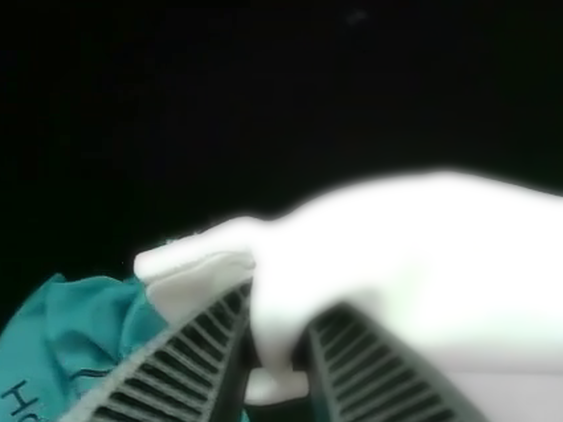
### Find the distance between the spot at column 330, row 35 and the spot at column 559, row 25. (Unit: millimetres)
146

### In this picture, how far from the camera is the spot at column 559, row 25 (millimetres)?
338

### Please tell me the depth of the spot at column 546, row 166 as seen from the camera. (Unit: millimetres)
325

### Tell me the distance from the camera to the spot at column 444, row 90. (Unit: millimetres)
360

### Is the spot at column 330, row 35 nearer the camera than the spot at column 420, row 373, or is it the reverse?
spot at column 420, row 373

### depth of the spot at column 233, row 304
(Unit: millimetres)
122

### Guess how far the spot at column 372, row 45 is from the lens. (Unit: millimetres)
389

